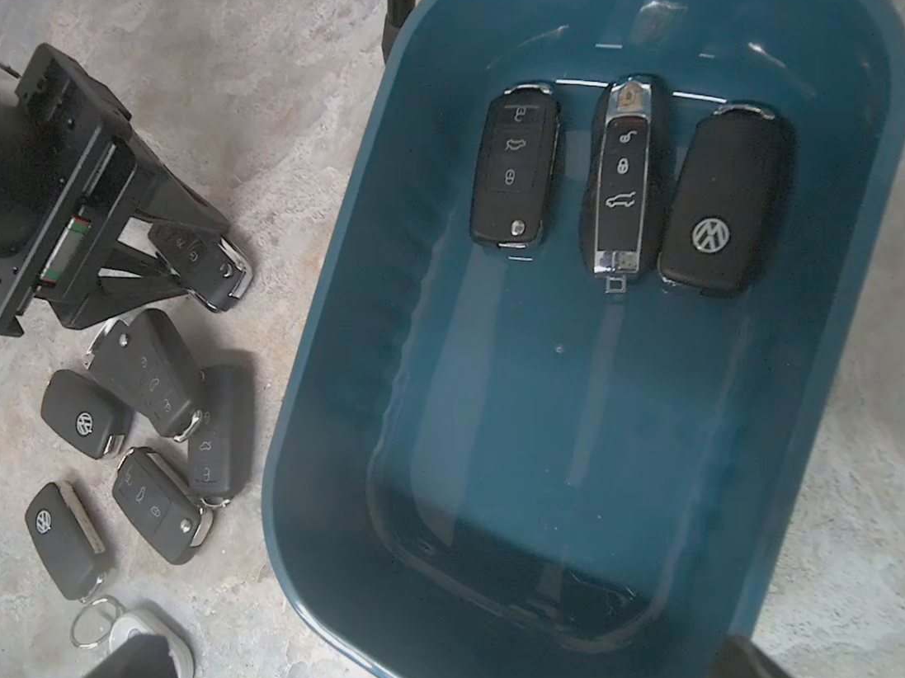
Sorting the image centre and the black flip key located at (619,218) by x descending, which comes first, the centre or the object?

the object

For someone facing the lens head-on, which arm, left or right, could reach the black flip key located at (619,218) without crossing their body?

left

